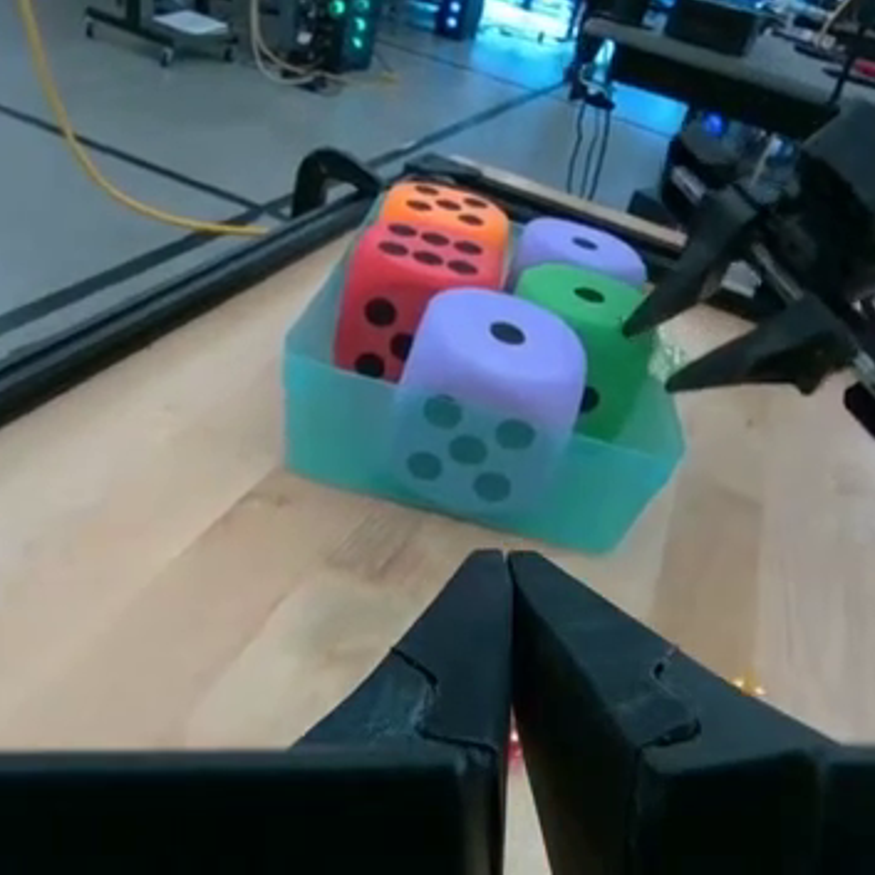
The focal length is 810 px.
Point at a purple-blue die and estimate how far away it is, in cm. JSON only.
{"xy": [492, 375], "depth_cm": 33.5}
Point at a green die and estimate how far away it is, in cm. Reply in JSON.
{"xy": [591, 301], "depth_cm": 43.4}
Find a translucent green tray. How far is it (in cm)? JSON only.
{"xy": [608, 482], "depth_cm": 35.2}
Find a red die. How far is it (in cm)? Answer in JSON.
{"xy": [415, 259], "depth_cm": 41.5}
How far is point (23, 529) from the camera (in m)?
0.31
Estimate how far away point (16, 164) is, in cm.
256.4
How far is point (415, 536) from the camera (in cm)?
36.3
